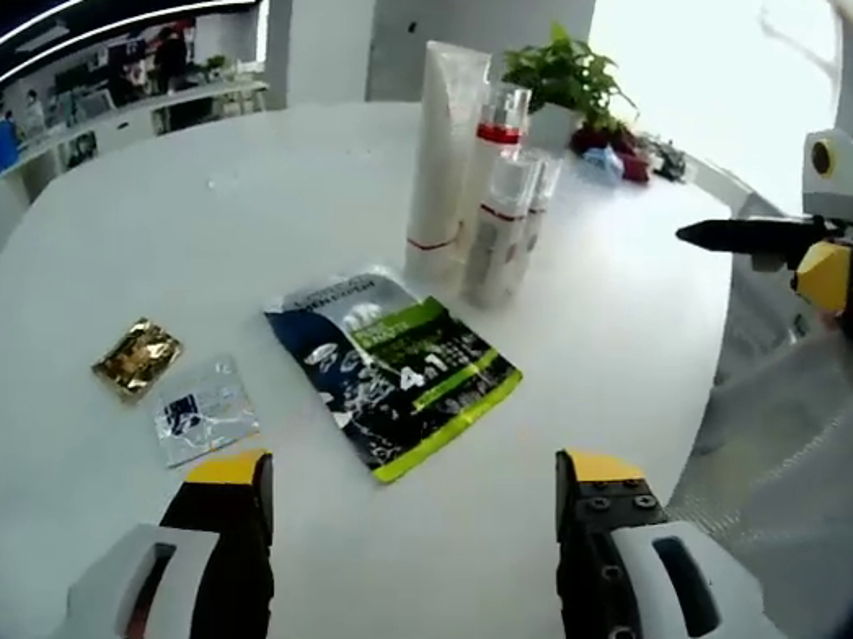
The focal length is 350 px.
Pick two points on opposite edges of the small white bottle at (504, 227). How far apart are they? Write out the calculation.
True span ≈ 3.2 cm
Opposite edges: (477, 221), (522, 231)
Span in the image = √((522 - 477)² + (231 - 221)²) = 46 px
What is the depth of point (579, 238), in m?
0.396
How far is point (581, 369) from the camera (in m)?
0.231
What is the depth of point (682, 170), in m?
1.025
